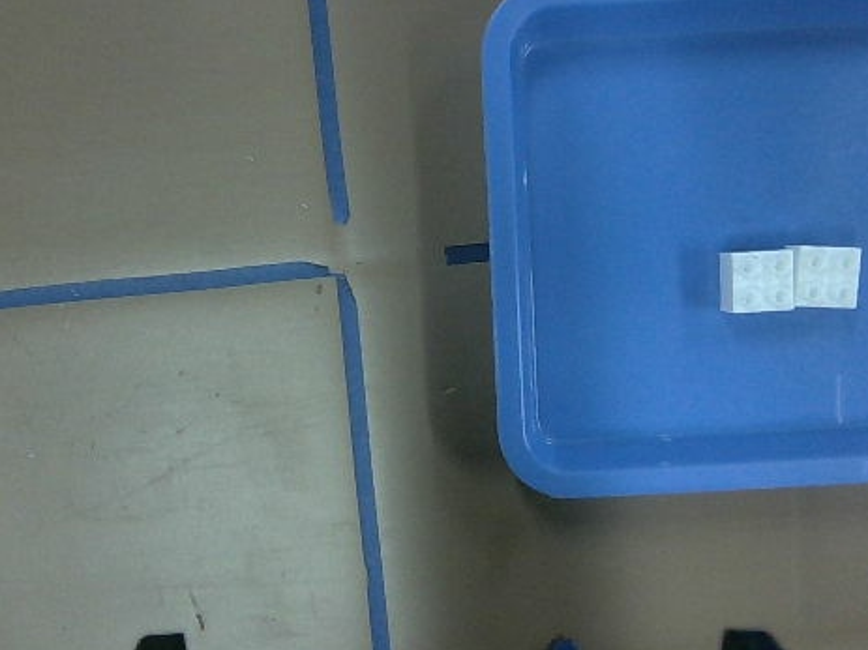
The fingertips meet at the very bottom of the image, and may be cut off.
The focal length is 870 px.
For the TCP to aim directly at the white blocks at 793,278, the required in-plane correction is 0.199 m to the right and 0.053 m up.
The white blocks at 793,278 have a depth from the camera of 0.456 m.
